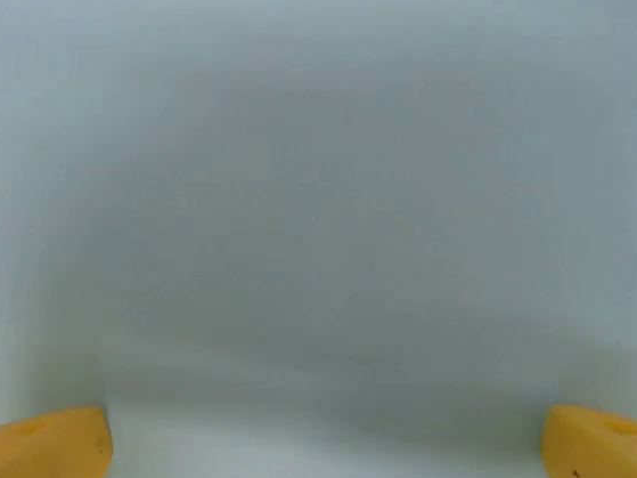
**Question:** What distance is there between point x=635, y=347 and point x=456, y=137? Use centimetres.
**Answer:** 5.8 cm

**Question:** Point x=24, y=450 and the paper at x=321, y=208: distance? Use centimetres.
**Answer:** 6.4 cm

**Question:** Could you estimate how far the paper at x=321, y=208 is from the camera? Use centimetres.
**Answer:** 8.6 cm

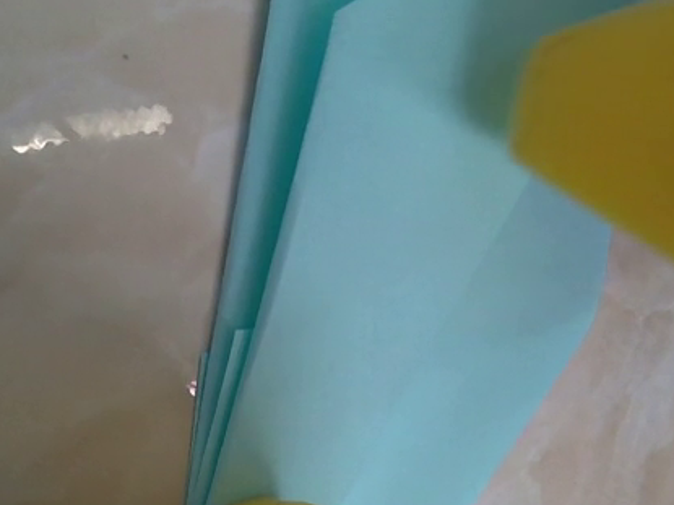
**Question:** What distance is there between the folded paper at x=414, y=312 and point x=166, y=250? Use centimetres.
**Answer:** 4.3 cm

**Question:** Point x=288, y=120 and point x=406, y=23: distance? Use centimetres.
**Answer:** 2.2 cm

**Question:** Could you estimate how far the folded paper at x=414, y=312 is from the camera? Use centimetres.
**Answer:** 10.0 cm

